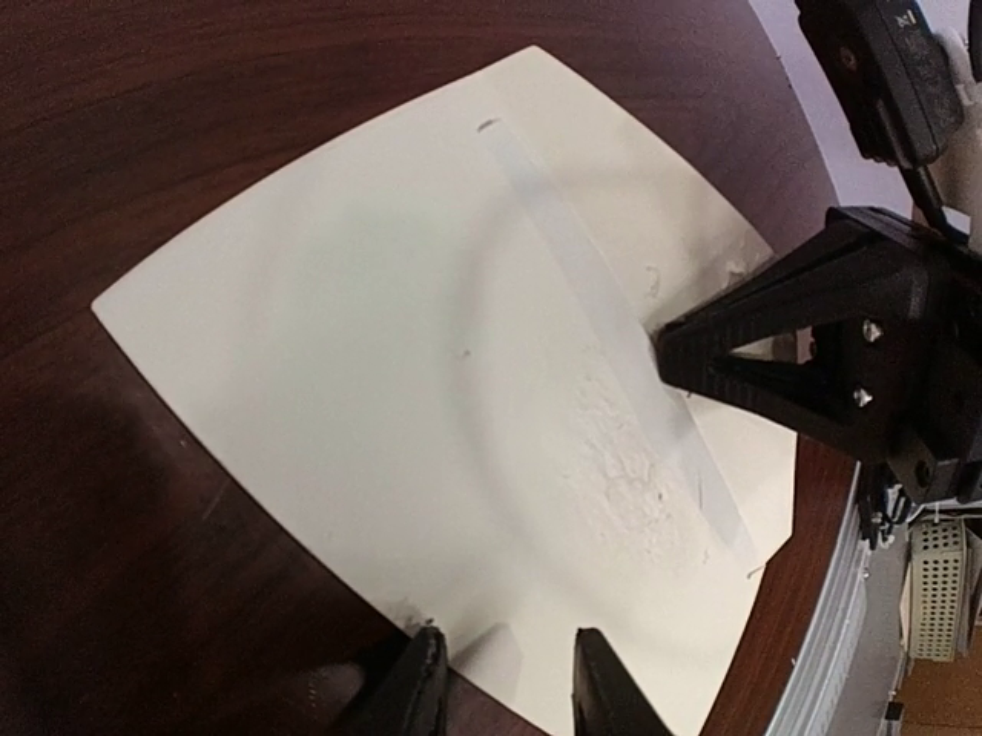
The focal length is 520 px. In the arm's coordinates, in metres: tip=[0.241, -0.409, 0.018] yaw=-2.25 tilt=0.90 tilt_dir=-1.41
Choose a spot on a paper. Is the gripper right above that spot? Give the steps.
Paper: at (370, 330)
Spot straight below the gripper: (475, 638)
Error right in the image ≈ -0.027 m
Error up in the image ≈ 0.062 m
Image right, in the arm's axes = (cos(yaw), sin(yaw)) = (cos(-2.25), sin(-2.25)) = (-0.628, -0.778)
Image up, in the arm's axes = (-sin(yaw), cos(yaw)) = (0.778, -0.628)
Move = error right · image right + error up · image up = -0.027 · (-0.628, -0.778) + 0.062 · (0.778, -0.628) = (0.065, -0.018) m
Target = tip + move = (0.241, -0.409) + (0.065, -0.018) = (0.306, -0.427) m
Distance to move = √(0.065² + (-0.018)²) = 0.067 m
Lined up (within 0.02 m)? 0.067 ≥ 0.02, so no
